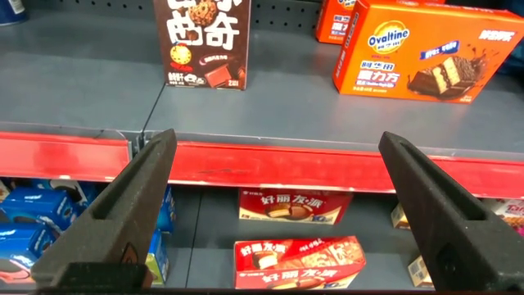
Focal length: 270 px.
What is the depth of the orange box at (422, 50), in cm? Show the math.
Physical size ≈ 18.1 cm
Edge pixels: (342, 45), (506, 57)
Size in the image = √((506 − 342)² + (57 − 45)²) = 164 px
Depth = focal length × physical size / size in the image = 270 × 18.1 / 164 = 29.8 cm
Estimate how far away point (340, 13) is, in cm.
43.5
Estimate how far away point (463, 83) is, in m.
0.320
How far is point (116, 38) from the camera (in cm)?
38.1
